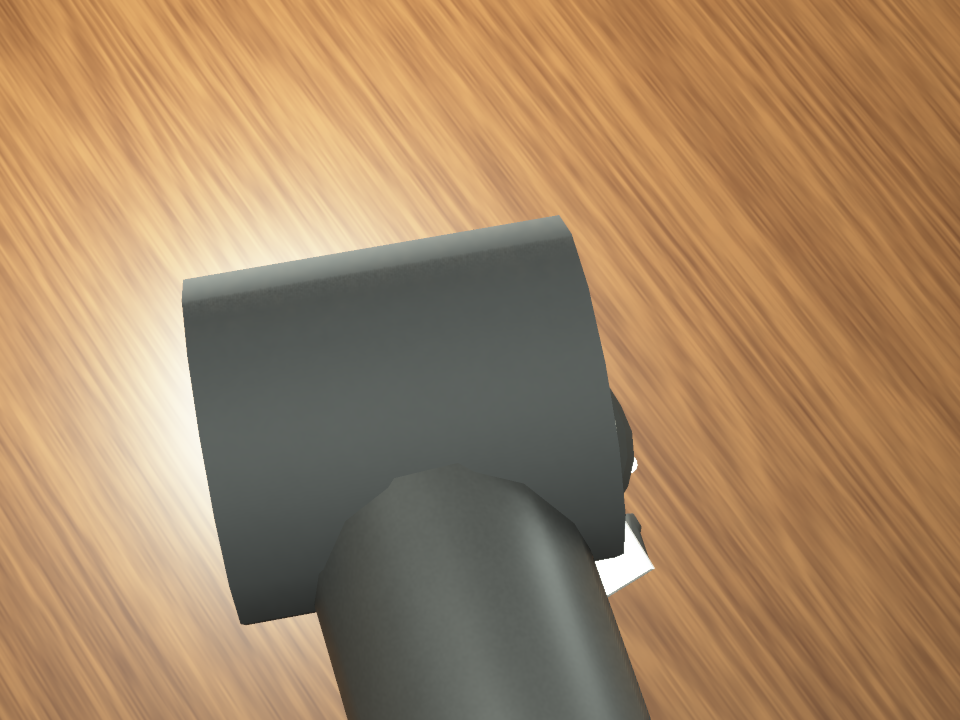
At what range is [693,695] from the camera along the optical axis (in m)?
0.892

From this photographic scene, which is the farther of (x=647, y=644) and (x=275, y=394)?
(x=647, y=644)

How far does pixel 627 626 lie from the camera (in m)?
0.903

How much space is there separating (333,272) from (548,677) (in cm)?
7.8

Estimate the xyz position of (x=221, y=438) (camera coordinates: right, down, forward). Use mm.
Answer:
(-41, 13, 336)

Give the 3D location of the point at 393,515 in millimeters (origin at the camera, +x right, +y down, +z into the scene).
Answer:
(-14, 25, 337)

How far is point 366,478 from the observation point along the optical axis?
0.338m

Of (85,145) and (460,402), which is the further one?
(85,145)

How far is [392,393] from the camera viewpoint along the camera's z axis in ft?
1.109

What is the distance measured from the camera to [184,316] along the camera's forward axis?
347mm

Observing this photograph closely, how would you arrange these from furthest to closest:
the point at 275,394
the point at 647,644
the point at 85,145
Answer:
1. the point at 85,145
2. the point at 647,644
3. the point at 275,394

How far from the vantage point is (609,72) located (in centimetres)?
100.1

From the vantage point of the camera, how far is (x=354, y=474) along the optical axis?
33.8 cm

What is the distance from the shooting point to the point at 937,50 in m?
1.005

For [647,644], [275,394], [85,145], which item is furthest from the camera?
[85,145]

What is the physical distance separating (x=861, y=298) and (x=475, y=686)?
66.4 cm

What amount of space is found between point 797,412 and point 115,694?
0.323 metres

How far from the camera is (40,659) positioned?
0.897 m

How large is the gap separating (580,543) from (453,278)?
0.160 feet

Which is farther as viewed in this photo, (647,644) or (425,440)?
(647,644)

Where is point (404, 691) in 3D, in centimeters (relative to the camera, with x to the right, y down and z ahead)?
(-1.2, 5.2, 32.8)

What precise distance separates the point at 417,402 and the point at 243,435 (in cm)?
2.8

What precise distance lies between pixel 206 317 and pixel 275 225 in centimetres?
62.9
